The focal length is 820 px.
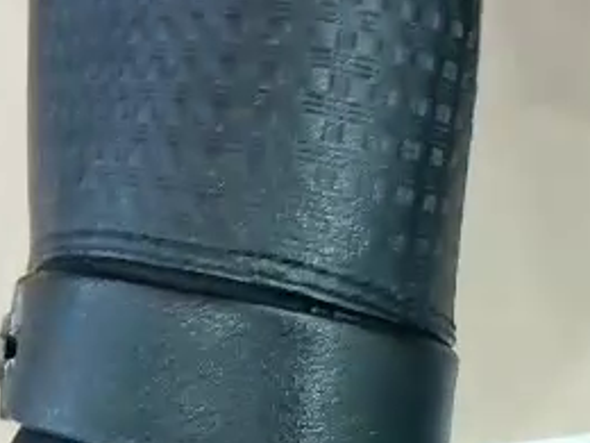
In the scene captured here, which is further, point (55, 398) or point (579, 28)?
point (579, 28)

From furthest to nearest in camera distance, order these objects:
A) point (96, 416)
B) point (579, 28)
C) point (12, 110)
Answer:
point (12, 110)
point (579, 28)
point (96, 416)

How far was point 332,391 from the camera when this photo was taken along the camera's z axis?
96 mm

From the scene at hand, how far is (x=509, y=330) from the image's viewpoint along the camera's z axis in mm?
331

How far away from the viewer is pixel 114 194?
102mm

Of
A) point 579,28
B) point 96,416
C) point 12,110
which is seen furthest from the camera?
point 12,110

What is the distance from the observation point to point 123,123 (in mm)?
103

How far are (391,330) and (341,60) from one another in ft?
0.11

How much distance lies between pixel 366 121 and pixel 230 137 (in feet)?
0.05

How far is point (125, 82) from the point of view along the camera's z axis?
0.340 feet

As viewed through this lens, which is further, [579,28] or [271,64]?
[579,28]

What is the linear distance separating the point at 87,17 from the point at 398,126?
1.81 inches

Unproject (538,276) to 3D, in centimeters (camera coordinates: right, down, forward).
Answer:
(9.9, 2.1, 32.4)

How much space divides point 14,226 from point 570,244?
0.25 meters

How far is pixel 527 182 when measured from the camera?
0.32 metres

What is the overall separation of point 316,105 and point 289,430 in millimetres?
38

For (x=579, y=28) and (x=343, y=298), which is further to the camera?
(x=579, y=28)

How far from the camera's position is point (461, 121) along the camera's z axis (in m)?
0.11

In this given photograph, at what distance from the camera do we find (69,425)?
0.325 ft

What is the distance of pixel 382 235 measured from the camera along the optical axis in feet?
0.33

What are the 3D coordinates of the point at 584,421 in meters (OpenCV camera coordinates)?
(0.123, 0.084, 0.330)

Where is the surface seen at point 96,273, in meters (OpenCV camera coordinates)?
(-0.025, 0.006, 0.103)

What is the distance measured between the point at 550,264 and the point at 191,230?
0.25 m
